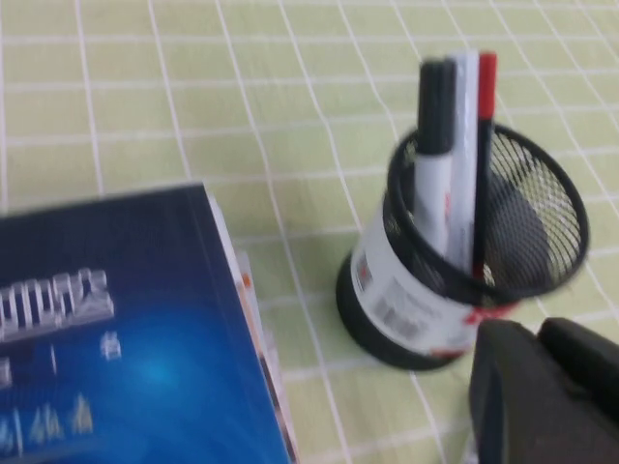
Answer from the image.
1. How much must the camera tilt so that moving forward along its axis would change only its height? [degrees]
~35°
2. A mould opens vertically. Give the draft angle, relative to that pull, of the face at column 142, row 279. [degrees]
~88°
